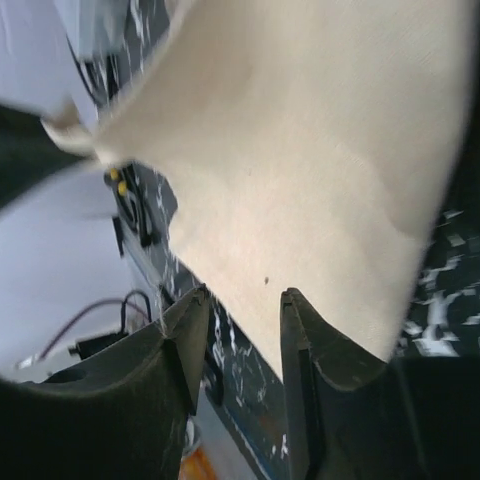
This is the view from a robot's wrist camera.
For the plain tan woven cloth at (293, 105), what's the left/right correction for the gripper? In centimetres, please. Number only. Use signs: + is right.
+2.4

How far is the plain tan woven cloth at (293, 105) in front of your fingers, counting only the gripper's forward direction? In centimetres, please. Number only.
10.9

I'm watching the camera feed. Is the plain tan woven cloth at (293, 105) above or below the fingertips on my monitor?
above

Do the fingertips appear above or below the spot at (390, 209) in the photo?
below

